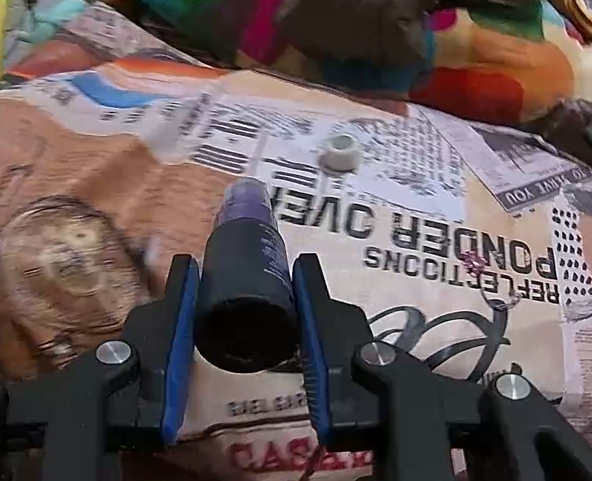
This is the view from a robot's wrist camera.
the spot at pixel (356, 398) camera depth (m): 0.078
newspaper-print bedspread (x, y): (430, 212)
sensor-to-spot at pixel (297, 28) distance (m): 0.549
